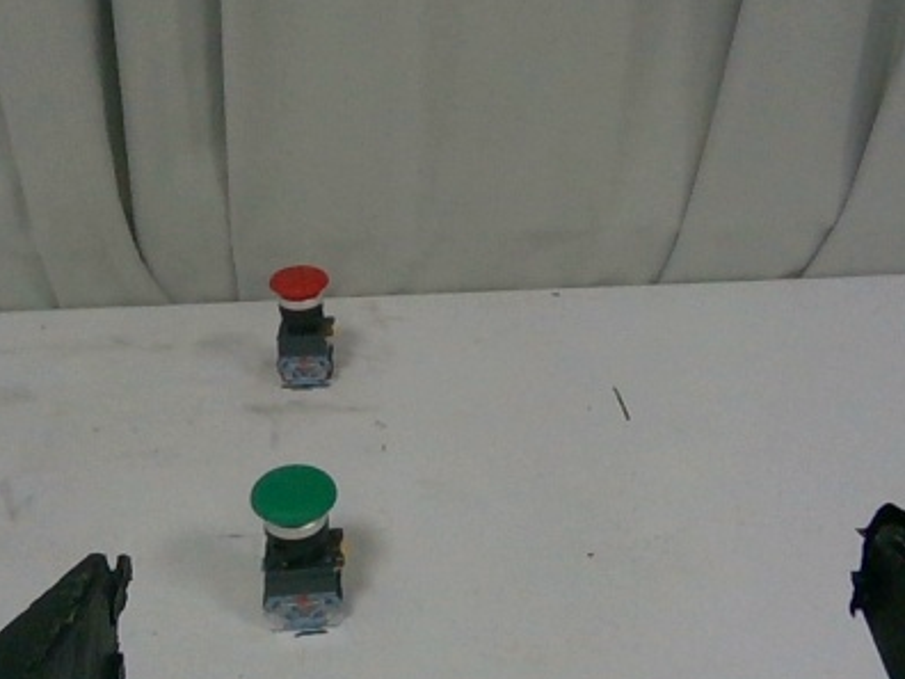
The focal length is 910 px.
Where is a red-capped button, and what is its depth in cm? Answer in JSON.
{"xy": [295, 284], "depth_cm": 58.4}
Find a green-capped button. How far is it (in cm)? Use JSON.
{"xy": [295, 497], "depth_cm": 40.2}
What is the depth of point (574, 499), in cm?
50.7
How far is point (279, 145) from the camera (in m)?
0.63
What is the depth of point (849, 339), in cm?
64.4
